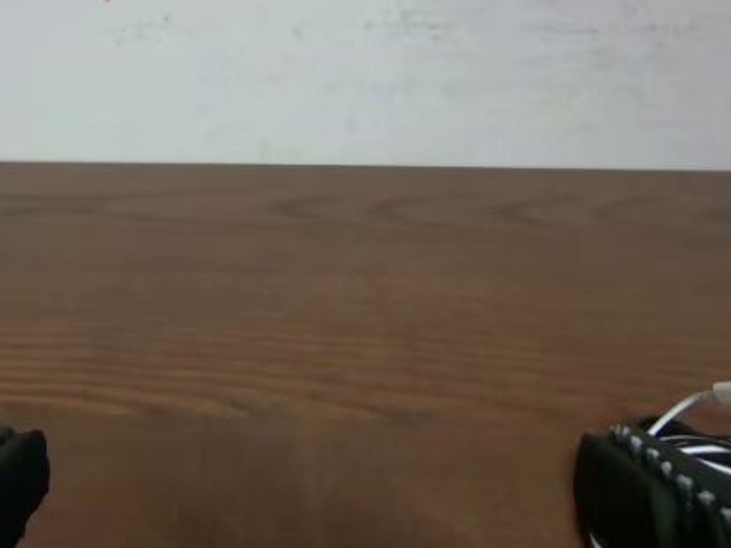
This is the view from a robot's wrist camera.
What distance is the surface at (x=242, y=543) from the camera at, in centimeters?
25.8 centimeters or so.
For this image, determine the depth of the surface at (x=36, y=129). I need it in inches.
That's 22.4 inches.
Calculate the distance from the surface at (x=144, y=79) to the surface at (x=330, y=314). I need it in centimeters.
33.0 centimeters or so.
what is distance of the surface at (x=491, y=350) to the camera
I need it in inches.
It's 14.9 inches away.
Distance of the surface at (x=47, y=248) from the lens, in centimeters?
It's about 44.9 centimeters away.
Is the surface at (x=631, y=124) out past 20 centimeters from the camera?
Yes
